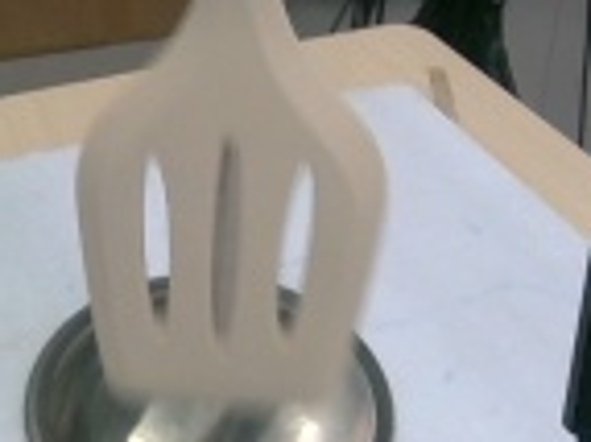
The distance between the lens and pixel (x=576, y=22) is 219.0 cm.
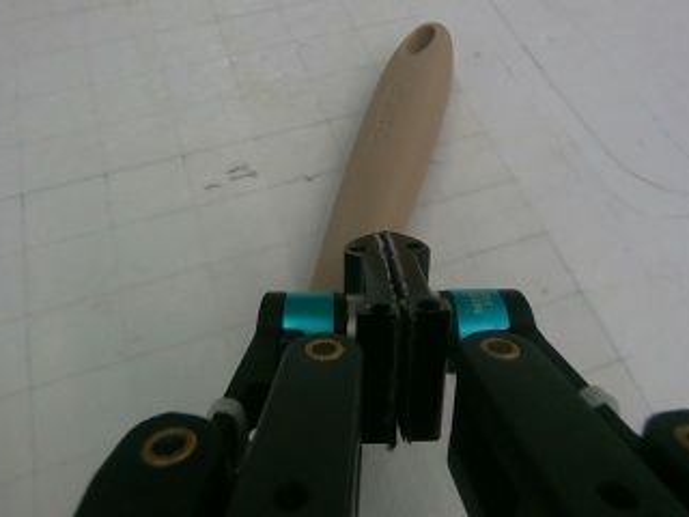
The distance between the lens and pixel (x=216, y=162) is 13.8 cm.
